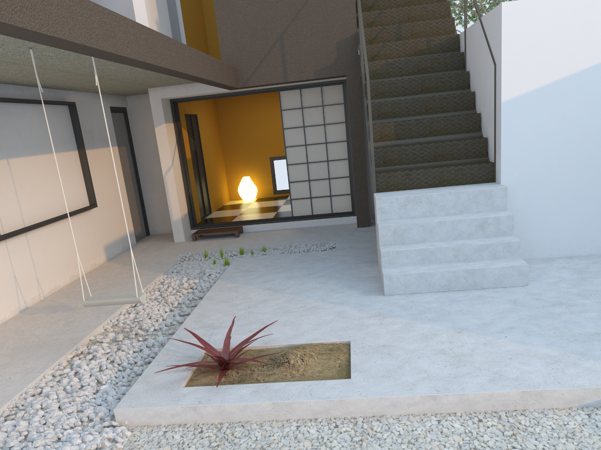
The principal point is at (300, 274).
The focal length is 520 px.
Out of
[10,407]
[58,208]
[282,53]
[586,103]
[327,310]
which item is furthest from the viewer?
[282,53]

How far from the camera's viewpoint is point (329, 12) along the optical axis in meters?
6.38

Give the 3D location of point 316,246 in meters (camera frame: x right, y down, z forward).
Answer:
(0.20, -0.35, 6.49)

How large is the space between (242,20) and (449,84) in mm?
2746

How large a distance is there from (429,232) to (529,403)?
2.11 metres

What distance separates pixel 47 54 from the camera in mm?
3794

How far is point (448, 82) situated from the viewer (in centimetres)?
561

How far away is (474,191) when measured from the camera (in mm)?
4610

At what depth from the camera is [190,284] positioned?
5551mm

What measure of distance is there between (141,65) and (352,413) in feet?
9.57

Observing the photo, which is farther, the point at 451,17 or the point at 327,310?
the point at 451,17

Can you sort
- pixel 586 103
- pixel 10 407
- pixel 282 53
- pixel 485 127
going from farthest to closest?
pixel 282 53, pixel 485 127, pixel 586 103, pixel 10 407

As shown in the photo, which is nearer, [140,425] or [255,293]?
[140,425]

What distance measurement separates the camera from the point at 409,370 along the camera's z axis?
303 cm

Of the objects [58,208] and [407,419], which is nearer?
[407,419]

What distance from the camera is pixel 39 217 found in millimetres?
5519

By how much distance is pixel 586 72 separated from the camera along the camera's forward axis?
4403mm

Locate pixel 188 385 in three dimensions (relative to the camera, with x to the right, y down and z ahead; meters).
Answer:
(-0.69, 0.69, 3.19)

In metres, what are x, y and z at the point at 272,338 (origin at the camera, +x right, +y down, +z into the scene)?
(-0.20, 0.46, 3.69)

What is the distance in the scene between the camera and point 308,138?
7.59 metres

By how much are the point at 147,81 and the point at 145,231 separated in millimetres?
2810

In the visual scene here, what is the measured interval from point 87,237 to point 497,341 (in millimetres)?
5165

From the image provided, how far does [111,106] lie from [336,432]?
21.4 feet
